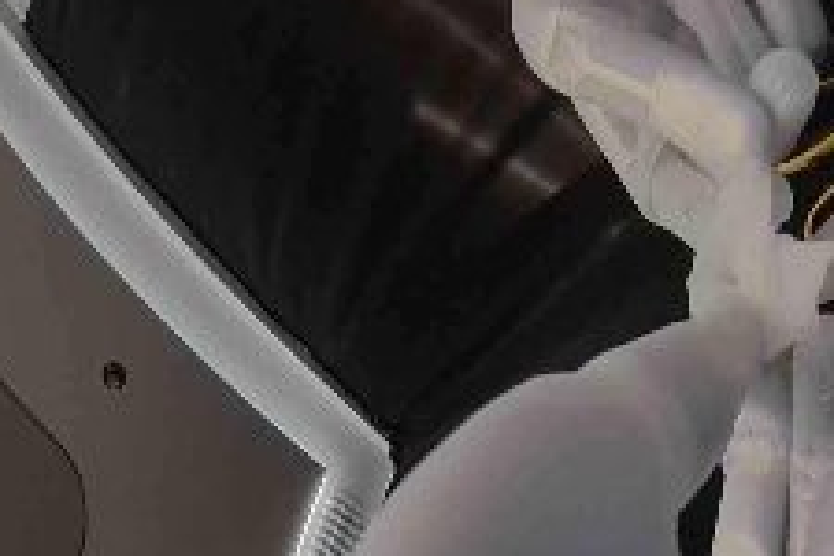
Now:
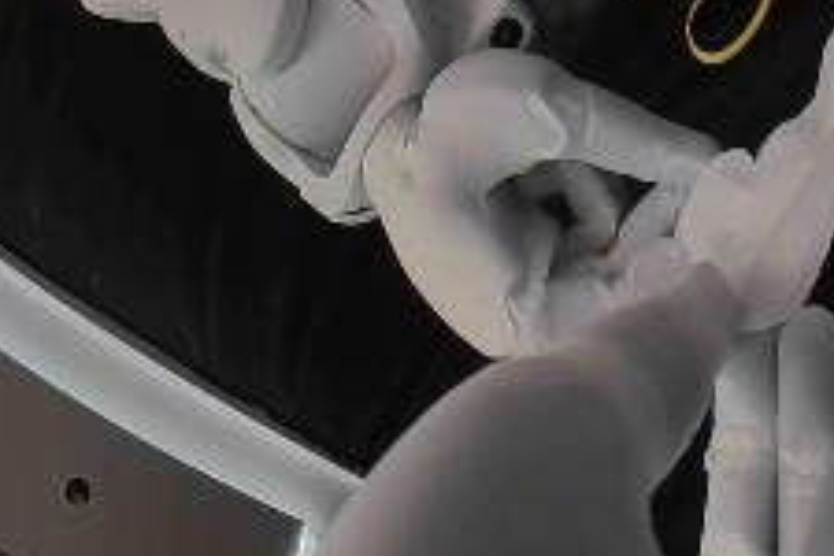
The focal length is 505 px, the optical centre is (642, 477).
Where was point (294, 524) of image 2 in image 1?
[317, 470]
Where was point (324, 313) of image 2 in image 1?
[386, 279]
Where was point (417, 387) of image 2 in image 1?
[461, 375]
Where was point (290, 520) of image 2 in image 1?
[314, 465]
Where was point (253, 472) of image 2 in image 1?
[288, 408]
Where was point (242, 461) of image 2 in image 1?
[279, 394]
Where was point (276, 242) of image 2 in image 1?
[353, 198]
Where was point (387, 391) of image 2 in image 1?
[431, 370]
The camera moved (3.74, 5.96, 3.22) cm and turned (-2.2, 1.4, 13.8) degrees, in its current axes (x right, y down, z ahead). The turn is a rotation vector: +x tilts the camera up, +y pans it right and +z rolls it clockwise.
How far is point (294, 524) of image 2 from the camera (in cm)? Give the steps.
In image 1: (317, 470)
Lens distortion: too large to triangulate
Depth by eye ~ 132.4 cm
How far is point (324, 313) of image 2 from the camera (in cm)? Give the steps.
In image 1: (386, 279)
Lens distortion: too large to triangulate
Depth by eye ~ 122.1 cm
